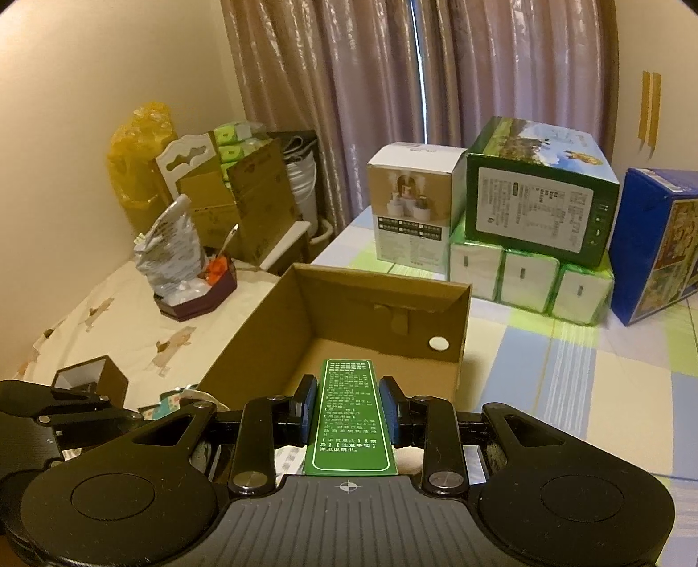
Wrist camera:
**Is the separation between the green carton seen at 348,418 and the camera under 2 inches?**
No

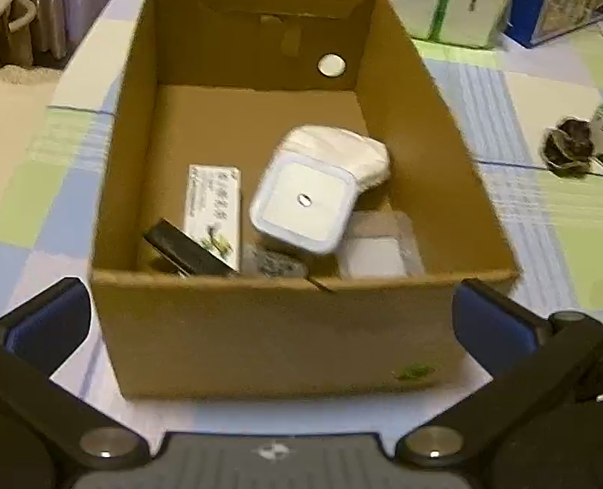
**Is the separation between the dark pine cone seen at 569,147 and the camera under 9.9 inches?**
No

